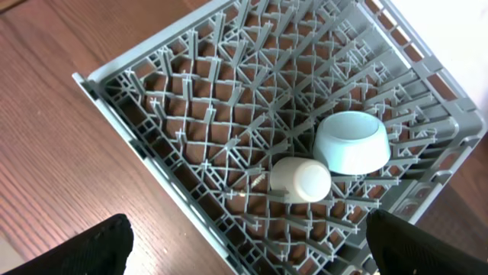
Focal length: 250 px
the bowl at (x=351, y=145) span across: 110 mm
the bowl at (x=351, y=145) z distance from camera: 363 mm
